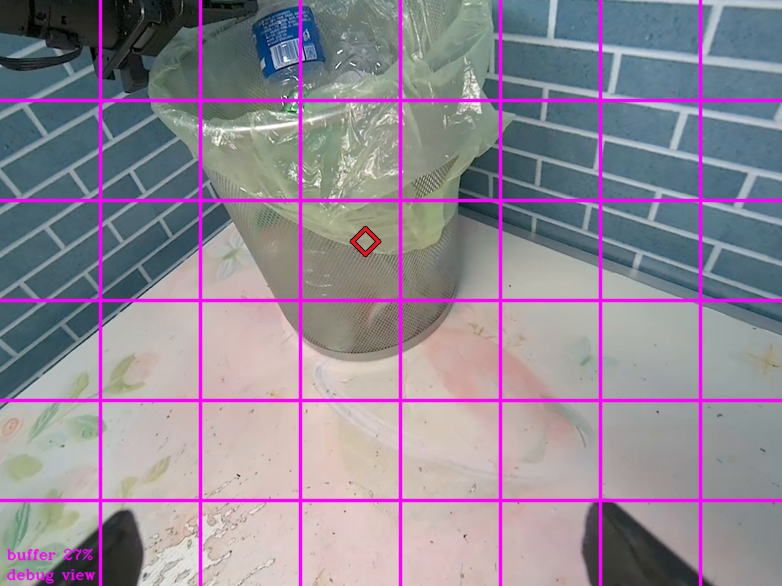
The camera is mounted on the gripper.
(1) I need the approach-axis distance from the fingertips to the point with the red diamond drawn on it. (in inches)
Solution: 10.3
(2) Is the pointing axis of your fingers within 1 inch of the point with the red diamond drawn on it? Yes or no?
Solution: no
